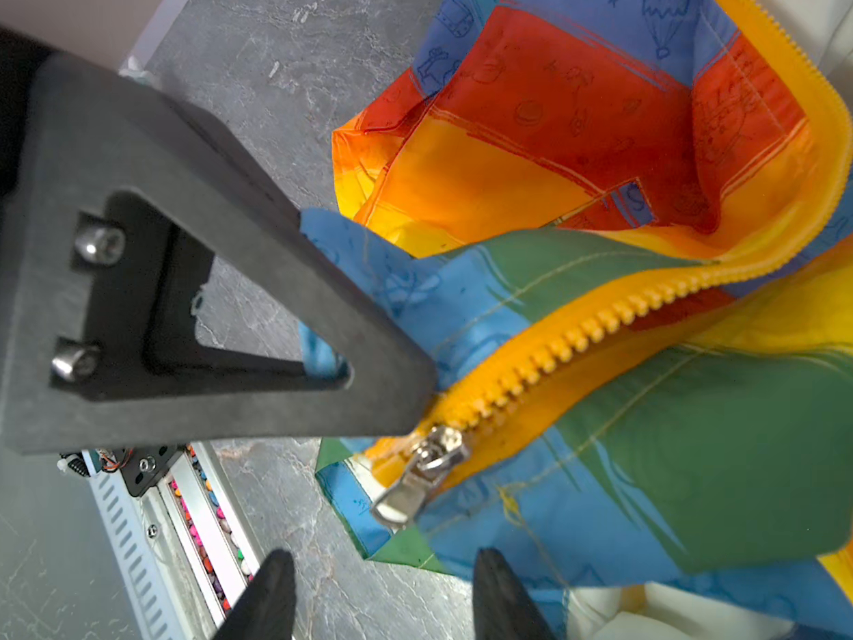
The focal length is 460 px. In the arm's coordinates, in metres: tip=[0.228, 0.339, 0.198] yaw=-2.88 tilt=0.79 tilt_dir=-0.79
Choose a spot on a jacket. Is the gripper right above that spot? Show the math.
Jacket: pixel (748, 429)
Going straight down, the gripper lands at: (524, 474)
Error right in the image: about 0.071 m
Error up in the image: about 0.028 m
Image right, in the arm's axes = (cos(yaw), sin(yaw)) = (cos(-2.88), sin(-2.88)) = (-0.966, -0.259)
Image up, in the arm's axes = (-sin(yaw), cos(yaw)) = (0.259, -0.966)
Move = error right * image right + error up * image up = 0.071 * (-0.966, -0.259) + 0.028 * (0.259, -0.966) = (-0.061, -0.045) m
New position = tip + move = (0.228, 0.339) + (-0.061, -0.045) = (0.167, 0.294) m
Length of the move = sqrt((-0.061)^2 + (-0.045)^2) = 0.076 m
Lined up (within 0.02 m)? 0.076 >= 0.02, so no
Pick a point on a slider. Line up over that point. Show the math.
Slider: pixel (435, 453)
Going straight down, the gripper lands at: (524, 474)
Error right in the image: about 0.016 m, ignoring height (the point only appears left of the landing spot because of the viewpoint)
Error up in the image: about 0.024 m
Image right, in the arm's axes = (cos(yaw), sin(yaw)) = (cos(-2.88), sin(-2.88)) = (-0.966, -0.259)
Image up, in the arm's axes = (-sin(yaw), cos(yaw)) = (0.259, -0.966)
Move = error right * image right + error up * image up = 0.016 * (-0.966, -0.259) + 0.024 * (0.259, -0.966) = (-0.009, -0.027) m
New position = tip + move = (0.228, 0.339) + (-0.009, -0.027) = (0.219, 0.312) m
Length of the move = sqrt((-0.009)^2 + (-0.027)^2) = 0.028 m
Lined up before the move (within 0.02 m)? 0.028 >= 0.02, so no
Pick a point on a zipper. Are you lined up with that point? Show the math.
Zipper: pixel (605, 323)
Going straight down, the gripper lands at: (524, 474)
Error right in the image: about 0.047 m
Error up in the image: about 0.045 m
Image right, in the arm's axes = (cos(yaw), sin(yaw)) = (cos(-2.88), sin(-2.88)) = (-0.966, -0.259)
Image up, in the arm's axes = (-sin(yaw), cos(yaw)) = (0.259, -0.966)
Move = error right * image right + error up * image up = 0.047 * (-0.966, -0.259) + 0.045 * (0.259, -0.966) = (-0.034, -0.056) m
New position = tip + move = (0.228, 0.339) + (-0.034, -0.056) = (0.194, 0.283) m
Length of the move = sqrt((-0.034)^2 + (-0.056)^2) = 0.066 m
Lined up (within 0.02 m)? 0.066 >= 0.02, so no
